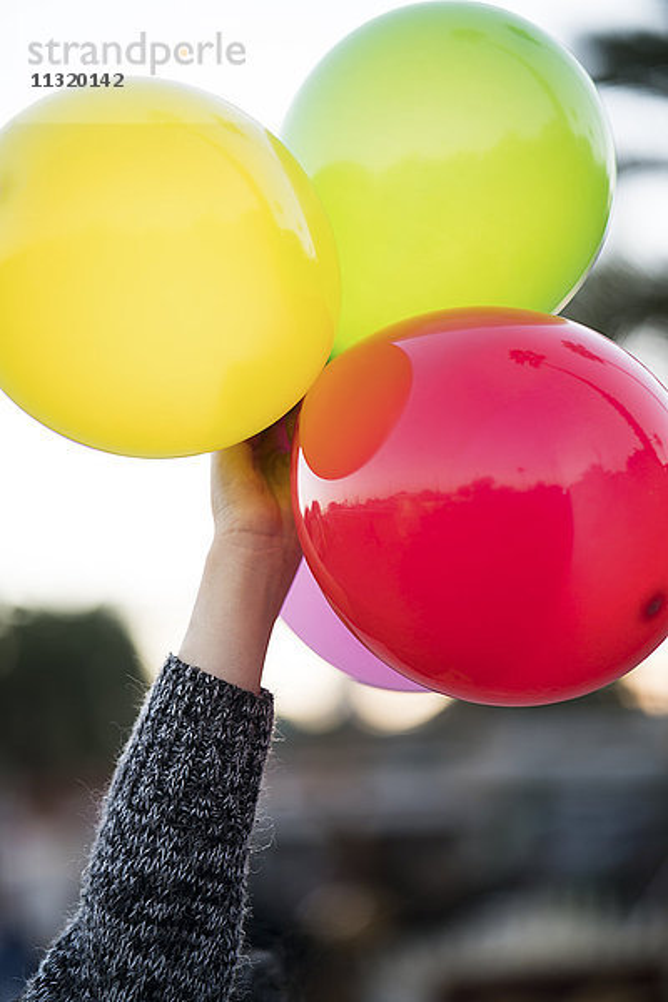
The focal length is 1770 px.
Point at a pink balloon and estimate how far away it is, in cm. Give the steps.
Position in the image: (336, 637)
Endpoints: (289, 592), (423, 692)
Apparent span = √((423 - 289)² + (692 - 592)²) = 167 px
Actual span ≈ 12.0 cm
Depth = focal length · actual span / apparent span = 1770 · 12.0 / 167 = 127.2 cm
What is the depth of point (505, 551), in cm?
94.4
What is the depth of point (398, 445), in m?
0.962
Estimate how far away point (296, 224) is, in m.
1.036
